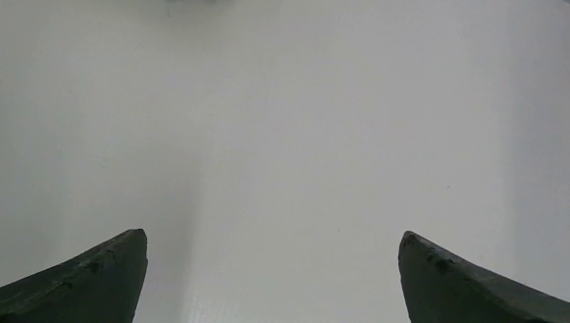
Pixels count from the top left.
### what is distance between point (55, 249) and point (312, 1)
I need it in centimetres. Spell it out.
Thirty-one centimetres.

### what is distance between point (229, 174) and point (95, 158)
I need it in centimetres. Spell it out.
Nine centimetres.

### what is distance between point (142, 226) and point (285, 30)
I need it in centimetres. Spell it out.
Twenty-one centimetres.

### How far back from the lens is point (142, 226) in centimetres? Spell it out.
Twenty-eight centimetres.

### camera to point (229, 174) distance pls
I need it in centimetres. Spell it out.
Thirty-two centimetres.

